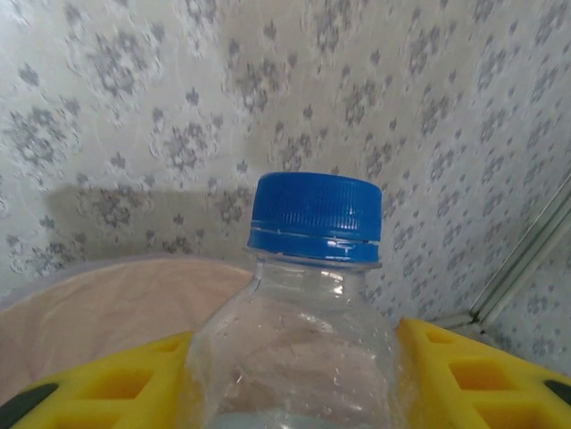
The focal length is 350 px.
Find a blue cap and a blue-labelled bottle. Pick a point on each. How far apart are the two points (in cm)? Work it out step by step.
Blue cap: pixel (310, 214), depth ≈ 7.4 cm
Blue-labelled bottle: pixel (296, 353), depth ≈ 6.8 cm
Gap across the image ≈ 2.7 cm
Depth gap = 7.4 − 6.8 = 0.6 cm
Distance = √(gap across the image² + depth gap²) = √(2.7² + 0.6²) = 2.8 cm
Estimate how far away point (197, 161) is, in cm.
33.8
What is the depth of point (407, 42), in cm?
35.5
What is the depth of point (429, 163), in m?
0.475
